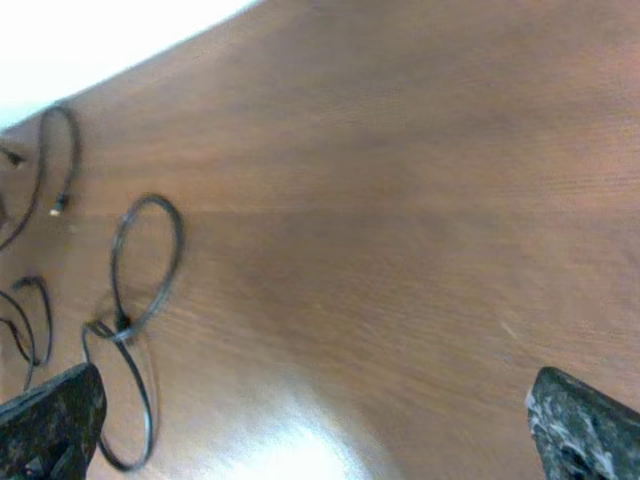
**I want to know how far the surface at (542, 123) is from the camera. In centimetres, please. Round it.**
I'd estimate 18 cm.

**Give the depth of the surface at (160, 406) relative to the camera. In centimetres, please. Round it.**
40 cm, roughly.

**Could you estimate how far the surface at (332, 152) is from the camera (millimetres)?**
Roughly 255 mm from the viewpoint.

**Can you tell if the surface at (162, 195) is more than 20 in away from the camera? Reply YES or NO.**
NO

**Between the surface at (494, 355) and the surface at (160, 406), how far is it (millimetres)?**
That's roughly 323 mm.

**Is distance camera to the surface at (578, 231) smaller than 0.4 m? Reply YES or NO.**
YES

